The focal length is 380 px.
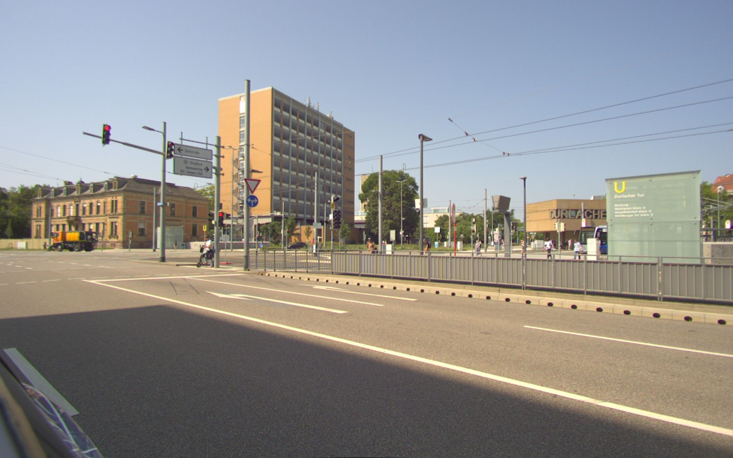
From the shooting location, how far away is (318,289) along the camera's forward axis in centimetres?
1148

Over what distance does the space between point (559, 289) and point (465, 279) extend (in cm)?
241

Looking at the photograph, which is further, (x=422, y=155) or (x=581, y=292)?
(x=422, y=155)

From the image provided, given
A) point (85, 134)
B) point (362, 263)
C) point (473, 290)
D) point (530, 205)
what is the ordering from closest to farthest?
point (473, 290), point (362, 263), point (85, 134), point (530, 205)

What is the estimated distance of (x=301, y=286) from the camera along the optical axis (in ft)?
40.8

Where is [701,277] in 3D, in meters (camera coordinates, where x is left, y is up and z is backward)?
(-7.00, -0.99, -7.81)

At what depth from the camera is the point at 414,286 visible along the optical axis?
38.9ft

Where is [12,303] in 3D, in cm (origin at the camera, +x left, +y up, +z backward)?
(778, -164, -851)

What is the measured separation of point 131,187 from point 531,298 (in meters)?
83.0

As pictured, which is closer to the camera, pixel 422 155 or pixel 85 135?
pixel 422 155

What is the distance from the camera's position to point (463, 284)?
11.2 meters

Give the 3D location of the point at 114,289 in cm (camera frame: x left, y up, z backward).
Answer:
(679, -167, -1051)

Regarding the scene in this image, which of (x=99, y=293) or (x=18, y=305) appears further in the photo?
(x=99, y=293)

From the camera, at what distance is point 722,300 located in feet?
25.6

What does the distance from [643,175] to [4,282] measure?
25.6 meters

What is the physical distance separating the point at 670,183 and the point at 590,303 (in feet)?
40.3

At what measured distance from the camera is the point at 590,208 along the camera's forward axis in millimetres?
58180

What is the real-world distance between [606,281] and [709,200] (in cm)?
1297

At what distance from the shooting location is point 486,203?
43349 millimetres

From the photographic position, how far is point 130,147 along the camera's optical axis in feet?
57.5

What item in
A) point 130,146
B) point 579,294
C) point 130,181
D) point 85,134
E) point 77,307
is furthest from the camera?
point 130,181

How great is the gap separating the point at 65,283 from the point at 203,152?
9.63m

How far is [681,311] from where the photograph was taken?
768cm
